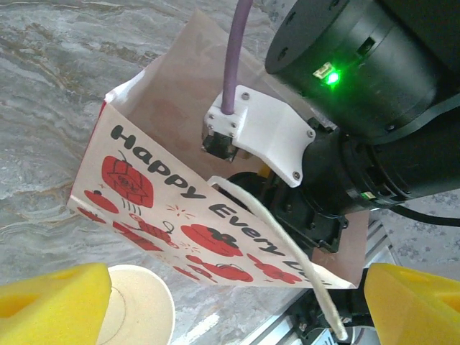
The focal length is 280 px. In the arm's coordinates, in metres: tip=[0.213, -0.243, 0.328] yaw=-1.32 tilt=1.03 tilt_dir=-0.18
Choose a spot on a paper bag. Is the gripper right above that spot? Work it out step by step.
Paper bag: at (164, 215)
Going straight down, the gripper lands at: (85, 297)
Gap right in the image ≈ 0.023 m
Gap up in the image ≈ 0.060 m
Image right, in the arm's axes = (cos(yaw), sin(yaw)) = (cos(-1.32), sin(-1.32)) = (0.248, -0.969)
Image up, in the arm's axes = (-sin(yaw), cos(yaw)) = (0.969, 0.248)
Move = gap right × image right + gap up × image up = 0.023 × (0.248, -0.969) + 0.060 × (0.969, 0.248) = (0.064, -0.007) m
Target = tip + move = (0.213, -0.243) + (0.064, -0.007) = (0.277, -0.250) m
Distance to move = √(0.064² + (-0.007)²) = 0.064 m
Lined up (within 0.02 m)? 0.064 ≥ 0.02, so no
